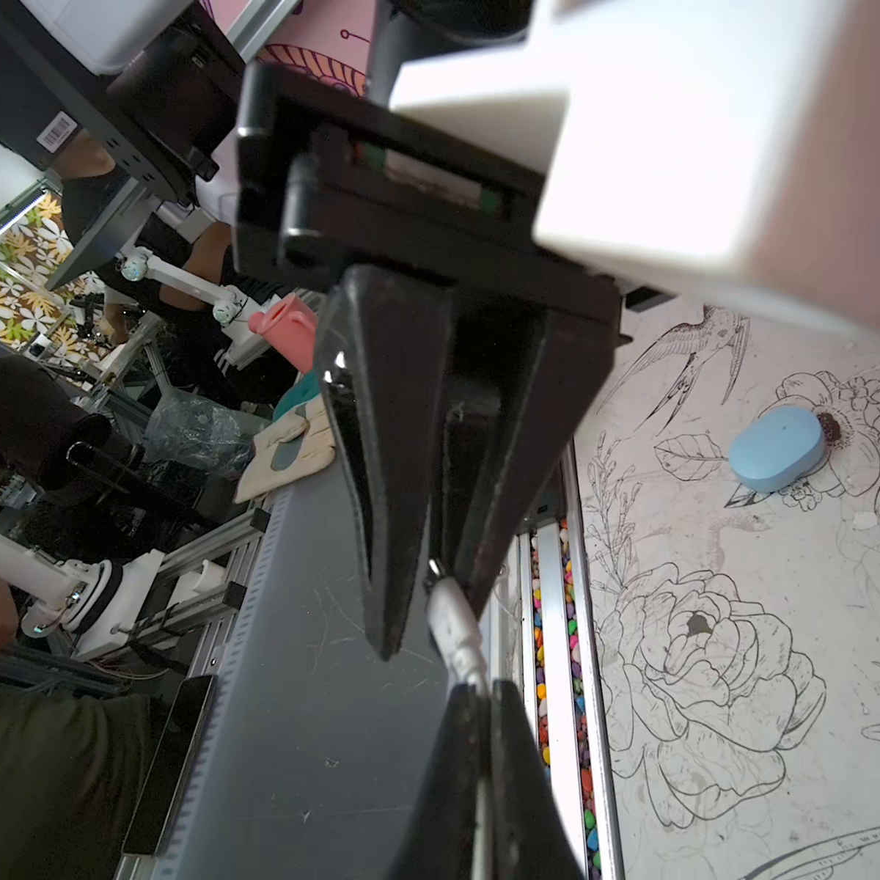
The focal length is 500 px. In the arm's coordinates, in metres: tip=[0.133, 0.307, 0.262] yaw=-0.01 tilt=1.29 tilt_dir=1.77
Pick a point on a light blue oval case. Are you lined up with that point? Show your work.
Light blue oval case: at (780, 447)
Where the gripper would land if it went straight down: (782, 851)
Error right in the picture ≈ 0.076 m
Error up in the picture ≈ 0.188 m
Picture right, in the arm's axes = (cos(yaw), sin(yaw)) = (cos(-0.01), sin(-0.01)) = (1.000, -0.010)
Picture up, in the arm's axes = (-sin(yaw), cos(yaw)) = (0.010, 1.000)
Move = error right × picture right + error up × picture up = 0.076 × (1.000, -0.010) + 0.188 × (0.010, 1.000) = (0.078, 0.187) m
New position = tip + move = (0.133, 0.307) + (0.078, 0.187) = (0.211, 0.494) m
Length of the move = √(0.078² + 0.187²) = 0.203 m
Lined up (within 0.02 m)? 0.203 ≥ 0.02, so no
